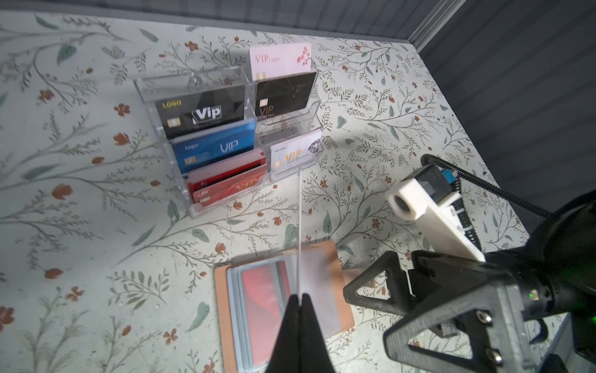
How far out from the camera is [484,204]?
0.470 m

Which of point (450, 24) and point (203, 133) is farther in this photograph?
point (450, 24)

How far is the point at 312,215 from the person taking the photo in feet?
1.012

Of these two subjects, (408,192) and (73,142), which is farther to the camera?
(73,142)

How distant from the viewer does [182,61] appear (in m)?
0.317

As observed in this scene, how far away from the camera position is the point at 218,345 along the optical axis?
219mm

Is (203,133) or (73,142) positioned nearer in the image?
(203,133)

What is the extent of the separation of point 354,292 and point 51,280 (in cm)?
29.4

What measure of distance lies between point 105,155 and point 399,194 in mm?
321

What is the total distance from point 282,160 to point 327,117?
15.2 centimetres

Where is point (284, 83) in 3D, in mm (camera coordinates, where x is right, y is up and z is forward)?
(-16, 116, 251)

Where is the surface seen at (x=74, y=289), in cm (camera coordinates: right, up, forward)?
(-20.8, -8.9, 19.4)

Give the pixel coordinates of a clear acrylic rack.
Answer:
(224, 126)

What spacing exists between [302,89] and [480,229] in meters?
0.454

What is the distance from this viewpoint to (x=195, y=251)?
0.239 meters

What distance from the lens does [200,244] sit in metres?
0.244

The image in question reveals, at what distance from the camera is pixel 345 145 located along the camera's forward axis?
380 millimetres

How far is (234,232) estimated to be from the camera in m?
0.262
